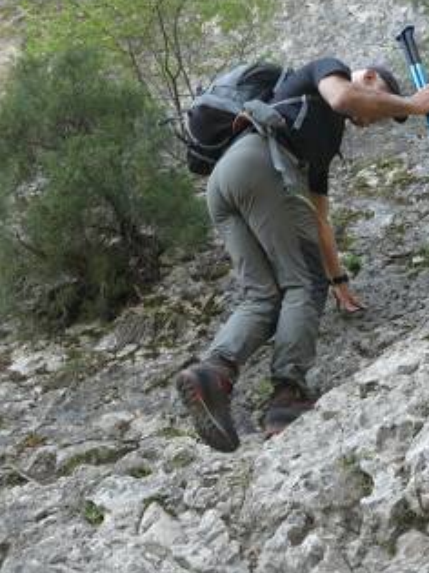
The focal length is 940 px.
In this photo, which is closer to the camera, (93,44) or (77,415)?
(77,415)

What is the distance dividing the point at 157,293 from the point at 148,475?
2220mm

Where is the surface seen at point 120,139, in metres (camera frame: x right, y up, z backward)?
(-0.63, 0.99, -6.39)

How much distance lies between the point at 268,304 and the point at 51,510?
4.65ft

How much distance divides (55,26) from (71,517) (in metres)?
6.65

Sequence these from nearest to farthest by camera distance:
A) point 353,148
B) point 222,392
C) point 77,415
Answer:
point 222,392 < point 77,415 < point 353,148

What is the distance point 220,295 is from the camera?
19.7 ft

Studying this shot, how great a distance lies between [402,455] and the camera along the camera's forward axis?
11.1 ft

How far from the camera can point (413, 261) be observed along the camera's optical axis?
5707 mm

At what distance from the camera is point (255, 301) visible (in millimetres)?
4608

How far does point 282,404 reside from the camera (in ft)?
14.2

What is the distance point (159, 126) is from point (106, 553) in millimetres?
3759

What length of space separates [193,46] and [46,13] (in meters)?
1.91

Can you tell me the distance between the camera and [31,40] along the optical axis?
31.6ft

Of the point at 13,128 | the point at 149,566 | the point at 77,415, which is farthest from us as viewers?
the point at 13,128

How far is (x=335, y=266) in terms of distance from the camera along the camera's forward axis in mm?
5304

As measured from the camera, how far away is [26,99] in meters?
6.62

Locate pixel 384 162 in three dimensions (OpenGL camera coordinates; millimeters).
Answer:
(1344, 975, -7503)

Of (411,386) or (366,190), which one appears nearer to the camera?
(411,386)

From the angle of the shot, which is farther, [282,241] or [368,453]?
[282,241]

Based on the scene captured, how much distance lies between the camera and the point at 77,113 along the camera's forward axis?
6.59 meters

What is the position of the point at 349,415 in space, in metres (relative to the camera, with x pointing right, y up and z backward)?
(0.55, -0.53, -3.82)

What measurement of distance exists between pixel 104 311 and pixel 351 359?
190 centimetres
